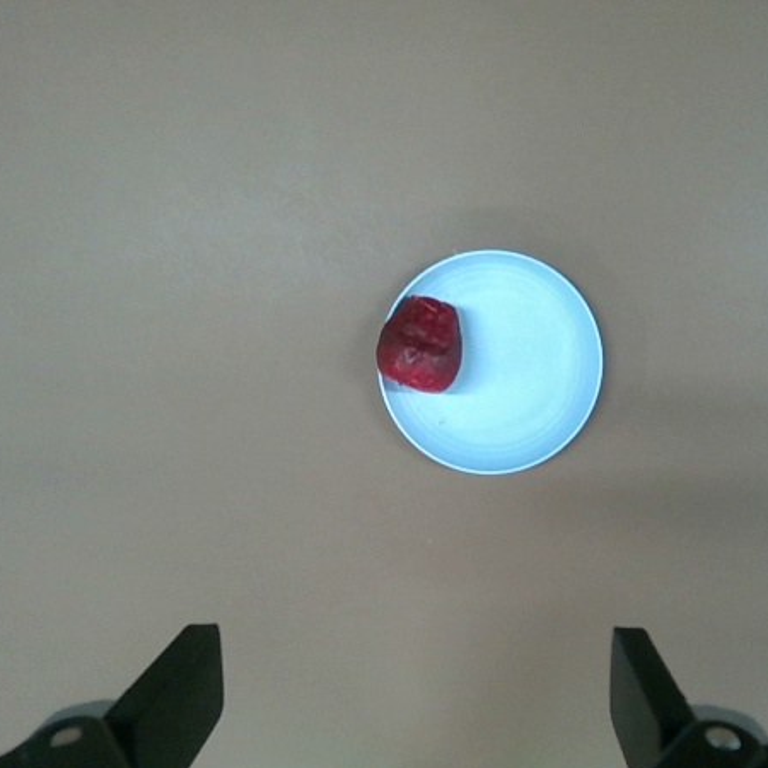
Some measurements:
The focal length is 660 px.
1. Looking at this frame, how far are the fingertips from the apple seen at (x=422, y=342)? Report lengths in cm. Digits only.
39.7
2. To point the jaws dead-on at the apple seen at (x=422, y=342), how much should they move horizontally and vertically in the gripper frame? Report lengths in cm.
left 1.9 and up 9.0
